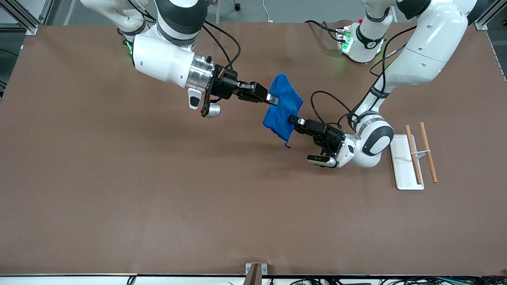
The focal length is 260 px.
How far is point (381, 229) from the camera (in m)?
1.008
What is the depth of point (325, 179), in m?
1.082
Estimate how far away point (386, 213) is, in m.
1.028
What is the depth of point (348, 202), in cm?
104.4
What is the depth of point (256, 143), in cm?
114.5
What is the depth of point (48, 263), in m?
0.986
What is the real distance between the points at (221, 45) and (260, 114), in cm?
43.9
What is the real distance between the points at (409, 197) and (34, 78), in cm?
182.7
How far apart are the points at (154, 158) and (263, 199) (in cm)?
50.6
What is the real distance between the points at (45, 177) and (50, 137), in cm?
18.7
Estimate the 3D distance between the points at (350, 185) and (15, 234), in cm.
136.0
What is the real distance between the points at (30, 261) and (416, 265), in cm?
146.0
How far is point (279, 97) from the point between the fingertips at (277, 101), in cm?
1.2
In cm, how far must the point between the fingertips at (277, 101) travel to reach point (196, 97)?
21.3
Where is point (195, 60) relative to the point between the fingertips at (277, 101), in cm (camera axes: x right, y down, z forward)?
-19.4, -7.5, -11.0
